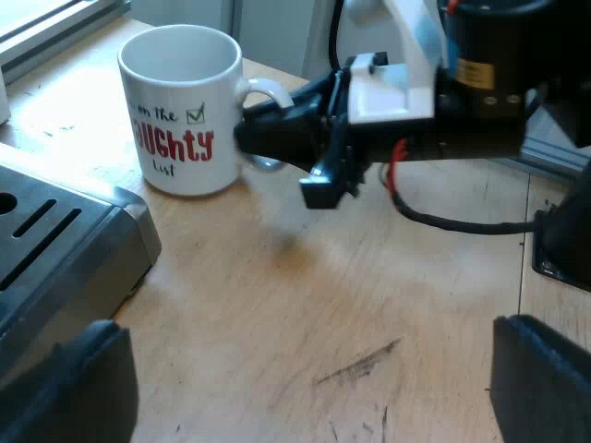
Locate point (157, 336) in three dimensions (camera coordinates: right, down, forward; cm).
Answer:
(-8.7, 6.0, 33.5)

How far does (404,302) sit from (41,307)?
0.753 feet

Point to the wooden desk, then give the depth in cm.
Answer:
[305,295], 37.8 cm

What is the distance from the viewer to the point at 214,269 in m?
0.380

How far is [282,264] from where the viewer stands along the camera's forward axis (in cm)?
39.6

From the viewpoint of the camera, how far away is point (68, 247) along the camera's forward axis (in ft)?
0.972

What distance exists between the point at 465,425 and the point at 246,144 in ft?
0.752

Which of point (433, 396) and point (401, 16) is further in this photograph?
point (433, 396)

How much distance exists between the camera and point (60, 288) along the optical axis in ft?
0.925

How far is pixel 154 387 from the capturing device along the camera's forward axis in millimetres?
312

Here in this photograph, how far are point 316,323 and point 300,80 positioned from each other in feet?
1.031

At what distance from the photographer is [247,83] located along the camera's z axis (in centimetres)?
37.7

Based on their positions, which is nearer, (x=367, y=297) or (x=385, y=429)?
(x=385, y=429)

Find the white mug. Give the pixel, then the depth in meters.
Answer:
(180,112), 0.360 meters

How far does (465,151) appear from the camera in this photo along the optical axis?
0.333 m

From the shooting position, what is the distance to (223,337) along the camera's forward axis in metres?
0.343

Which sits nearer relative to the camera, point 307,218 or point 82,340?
point 82,340

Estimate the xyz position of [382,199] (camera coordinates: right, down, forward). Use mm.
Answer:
(67, -30, 469)

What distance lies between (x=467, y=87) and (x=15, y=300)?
25.3 cm
